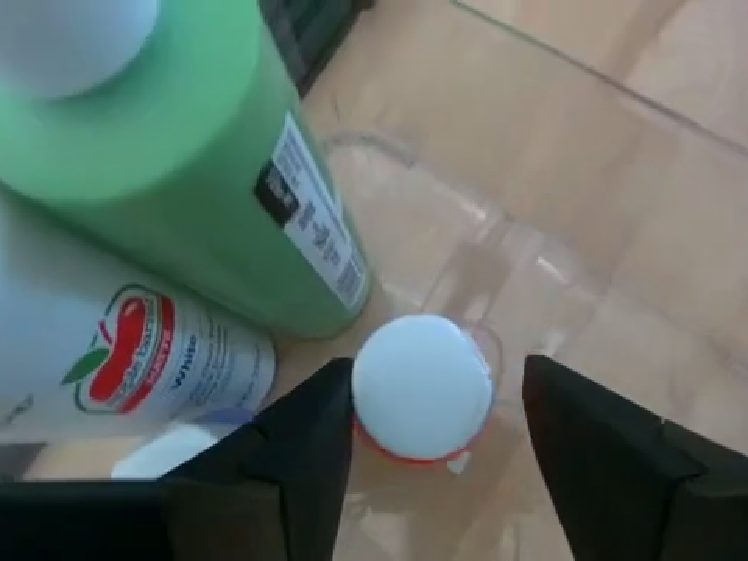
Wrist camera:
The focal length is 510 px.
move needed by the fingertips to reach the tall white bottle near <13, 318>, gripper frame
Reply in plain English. From the current fingertip position, the tall white bottle near <13, 318> is reached by moving 65 mm left, 25 mm up and 29 mm back.
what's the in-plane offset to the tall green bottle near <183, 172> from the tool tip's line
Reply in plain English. Lining the jaws up with the tall green bottle near <183, 172> requires a translation of 39 mm left and 46 mm up.
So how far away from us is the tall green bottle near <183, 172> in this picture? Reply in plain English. Looking through the camera, the tall green bottle near <183, 172> is about 71 mm away.
